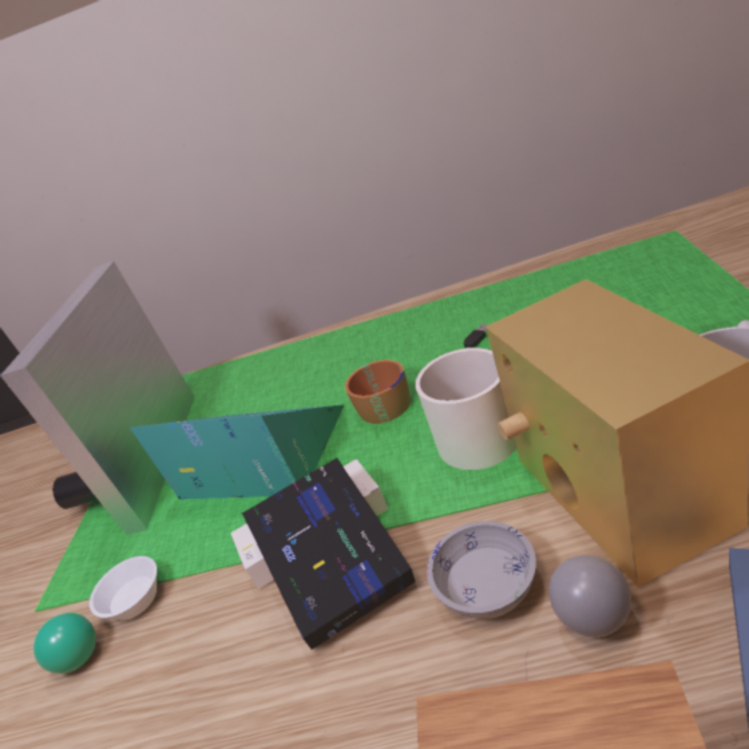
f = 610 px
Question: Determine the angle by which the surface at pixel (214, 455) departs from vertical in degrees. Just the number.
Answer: 0

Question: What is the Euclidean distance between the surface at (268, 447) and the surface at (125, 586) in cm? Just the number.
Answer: 16

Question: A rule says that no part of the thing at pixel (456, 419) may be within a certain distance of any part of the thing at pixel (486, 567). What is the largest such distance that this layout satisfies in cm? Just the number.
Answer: 7

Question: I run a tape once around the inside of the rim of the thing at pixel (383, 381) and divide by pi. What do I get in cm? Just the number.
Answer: 5

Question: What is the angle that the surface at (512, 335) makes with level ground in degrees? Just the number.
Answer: 0

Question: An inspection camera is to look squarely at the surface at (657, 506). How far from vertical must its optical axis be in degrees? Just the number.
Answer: 90

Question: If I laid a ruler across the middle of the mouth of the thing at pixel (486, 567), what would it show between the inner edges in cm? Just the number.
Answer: 6

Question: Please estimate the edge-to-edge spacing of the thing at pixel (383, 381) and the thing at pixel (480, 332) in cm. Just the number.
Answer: 8

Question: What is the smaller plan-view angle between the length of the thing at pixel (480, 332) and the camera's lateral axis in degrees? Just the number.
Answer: 49

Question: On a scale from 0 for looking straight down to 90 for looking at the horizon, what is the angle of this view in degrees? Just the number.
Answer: 59

